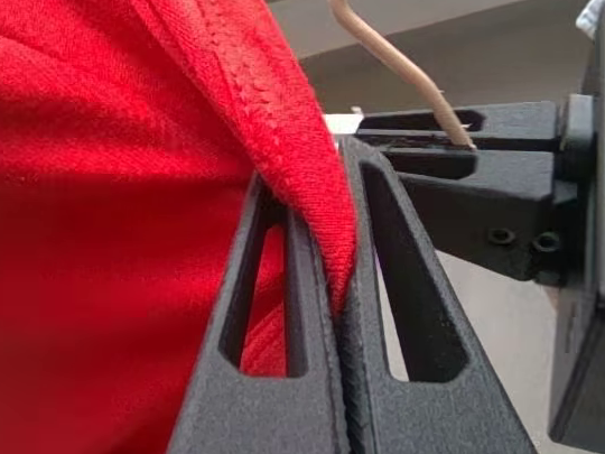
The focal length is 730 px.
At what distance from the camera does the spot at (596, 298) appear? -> 12.7 centimetres
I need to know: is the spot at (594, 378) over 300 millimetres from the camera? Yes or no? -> no
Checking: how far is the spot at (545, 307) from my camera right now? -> 109.7 centimetres
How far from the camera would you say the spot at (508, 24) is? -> 133.6 centimetres
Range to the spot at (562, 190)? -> 16.5 centimetres
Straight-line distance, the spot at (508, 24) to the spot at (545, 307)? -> 54.4 centimetres
